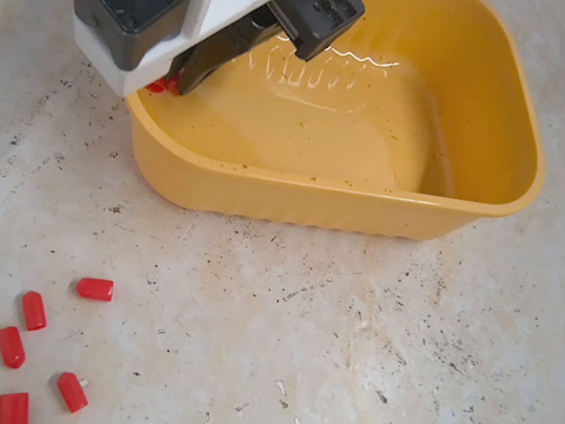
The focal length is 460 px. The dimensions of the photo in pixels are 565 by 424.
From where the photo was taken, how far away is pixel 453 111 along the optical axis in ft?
1.174

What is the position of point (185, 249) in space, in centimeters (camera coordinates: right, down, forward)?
(-5.5, 2.0, 25.3)

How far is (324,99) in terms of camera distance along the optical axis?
33.5 centimetres

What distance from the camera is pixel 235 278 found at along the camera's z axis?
258 millimetres

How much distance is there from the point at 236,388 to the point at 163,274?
6.8 cm

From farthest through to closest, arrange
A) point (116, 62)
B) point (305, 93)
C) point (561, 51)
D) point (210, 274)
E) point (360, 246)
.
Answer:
point (561, 51), point (305, 93), point (360, 246), point (210, 274), point (116, 62)

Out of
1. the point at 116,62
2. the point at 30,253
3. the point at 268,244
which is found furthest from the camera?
the point at 268,244

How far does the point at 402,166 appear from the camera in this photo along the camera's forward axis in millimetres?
339

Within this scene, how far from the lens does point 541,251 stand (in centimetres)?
36.2

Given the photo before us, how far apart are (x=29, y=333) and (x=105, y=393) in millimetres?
46

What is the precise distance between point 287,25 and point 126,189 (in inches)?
4.61

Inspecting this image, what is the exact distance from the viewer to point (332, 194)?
0.241 metres

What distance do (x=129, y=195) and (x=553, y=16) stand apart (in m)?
0.440

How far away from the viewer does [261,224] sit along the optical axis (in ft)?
0.913

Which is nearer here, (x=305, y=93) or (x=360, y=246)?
(x=360, y=246)

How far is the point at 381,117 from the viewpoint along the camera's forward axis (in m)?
0.350

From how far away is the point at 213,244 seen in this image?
0.261 meters

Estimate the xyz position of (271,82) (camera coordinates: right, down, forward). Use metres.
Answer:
(-0.010, -0.080, 0.323)

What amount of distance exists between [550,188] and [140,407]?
1.117ft

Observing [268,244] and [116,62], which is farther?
[268,244]

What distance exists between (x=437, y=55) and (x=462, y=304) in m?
0.165

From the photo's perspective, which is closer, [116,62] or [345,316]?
[116,62]

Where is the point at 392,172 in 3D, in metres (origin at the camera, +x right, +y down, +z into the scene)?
(0.072, -0.023, 0.333)
